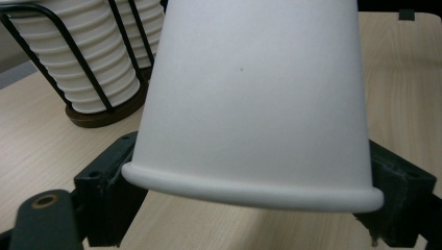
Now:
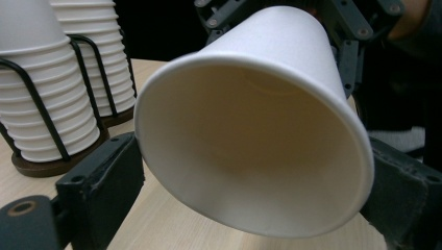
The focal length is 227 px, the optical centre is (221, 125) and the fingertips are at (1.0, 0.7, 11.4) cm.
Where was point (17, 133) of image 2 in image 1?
[64, 85]
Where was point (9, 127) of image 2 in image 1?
[57, 79]
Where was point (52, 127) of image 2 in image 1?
[93, 78]
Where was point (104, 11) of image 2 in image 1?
out of view
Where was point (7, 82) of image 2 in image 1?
[45, 31]
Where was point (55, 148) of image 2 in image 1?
[99, 100]
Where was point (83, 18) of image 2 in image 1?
out of view
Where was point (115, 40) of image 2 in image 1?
out of view
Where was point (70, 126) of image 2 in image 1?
[110, 77]
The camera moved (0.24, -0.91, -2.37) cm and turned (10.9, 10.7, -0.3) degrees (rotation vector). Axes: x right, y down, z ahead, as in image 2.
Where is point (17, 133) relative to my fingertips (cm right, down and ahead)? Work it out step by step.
Match in image 1: (64, 85)
Lens distortion: small
Without the rotation = (64, 85) rotated by (-10.9, -10.7, 0.3) degrees = (-5, 125)
Parallax in x = -5 - 17 = -22 px
Pixels from centre = -5 - 221 = -226 px
Depth = (focal length * move right - pixels from centre * move ahead) / parallax = (227 * 0.24 - (-226) * (-2.37)) / (-22) = (54.48 - 535.62) / (-22) = -481.14 / (-22) = 21.9 cm
Right of the camera ≈ -19.9 cm
Down from the camera ≈ 0.8 cm
Offset = (right, down, depth) - fingertips = (-19.9, 0.8, 21.9) - (1.0, 0.7, 11.4) = (-20.9, 0.1, 10.5) cm
Would closing now pinch that exact spot? no
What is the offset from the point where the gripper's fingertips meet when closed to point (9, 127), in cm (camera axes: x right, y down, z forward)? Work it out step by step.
Match in image 1: (57, 79)
Lens distortion: small
Without the rotation = (57, 79) rotated by (-10.9, -10.7, 0.3) degrees = (-13, 118)
Parallax in x = -13 - 9 = -22 px
Pixels from centre = -13 - 221 = -234 px
Depth = (focal length * move right - pixels from centre * move ahead) / parallax = (227 * 0.24 - (-234) * (-2.37)) / (-22) = (54.48 - 554.58) / (-22) = -500.1 / (-22) = 22.7 cm
Right of the camera ≈ -21.4 cm
Down from the camera ≈ 0.2 cm
Offset = (right, down, depth) - fingertips = (-21.4, 0.2, 22.7) - (1.0, 0.7, 11.4) = (-22.4, -0.5, 11.3) cm
Would closing now pinch that exact spot? no
